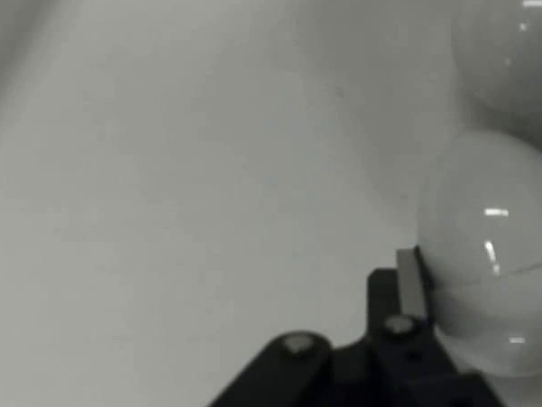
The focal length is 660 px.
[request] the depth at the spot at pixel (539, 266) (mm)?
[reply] approximately 140 millimeters
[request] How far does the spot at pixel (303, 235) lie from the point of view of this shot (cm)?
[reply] approximately 19.2 centimeters
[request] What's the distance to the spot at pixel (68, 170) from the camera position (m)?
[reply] approximately 0.210 meters
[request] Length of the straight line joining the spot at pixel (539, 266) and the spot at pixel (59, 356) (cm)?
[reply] approximately 15.4 centimeters
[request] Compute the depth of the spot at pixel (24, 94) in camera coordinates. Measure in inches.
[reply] approximately 8.3 inches
